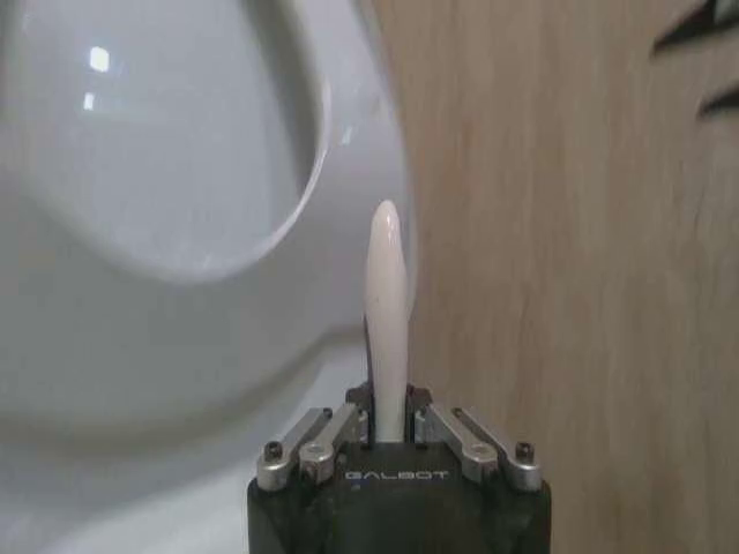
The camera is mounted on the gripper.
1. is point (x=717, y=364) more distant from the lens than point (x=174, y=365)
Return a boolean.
True
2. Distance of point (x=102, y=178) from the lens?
Around 25.3 cm.
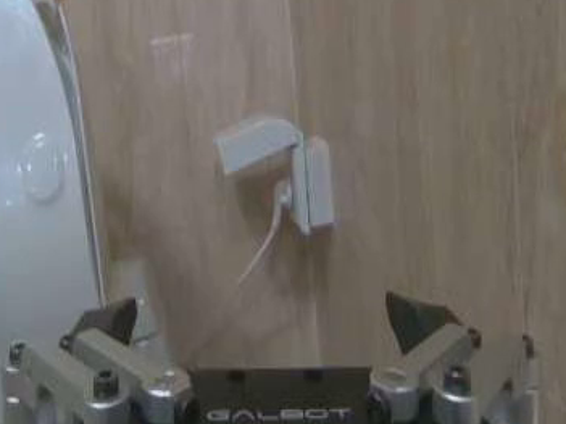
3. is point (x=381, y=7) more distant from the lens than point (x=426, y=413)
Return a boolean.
True
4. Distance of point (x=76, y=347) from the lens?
Around 14.8 cm.
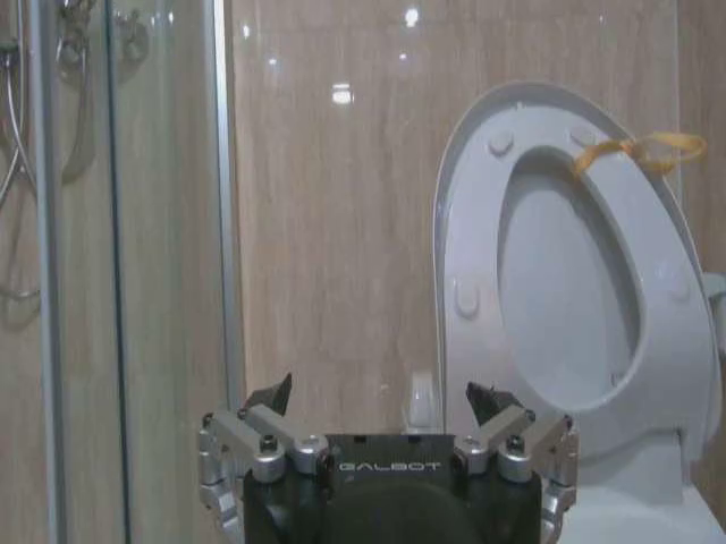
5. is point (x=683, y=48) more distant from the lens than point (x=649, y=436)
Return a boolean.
True
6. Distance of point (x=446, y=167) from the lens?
Around 59.6 cm.
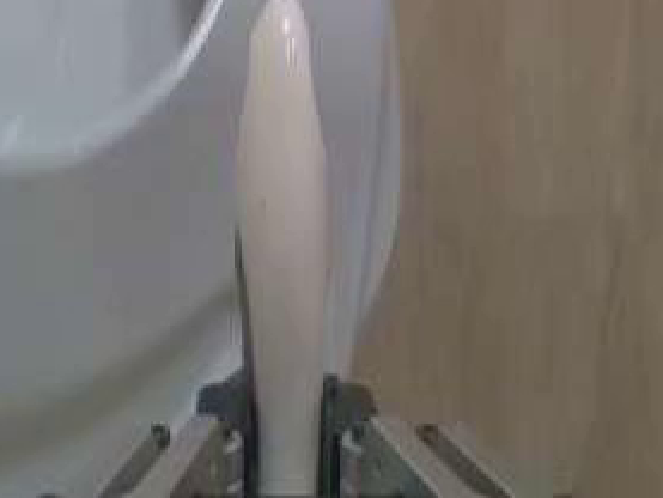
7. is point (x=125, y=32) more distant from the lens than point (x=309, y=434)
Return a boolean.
True
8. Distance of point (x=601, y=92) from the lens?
Around 61.5 cm.
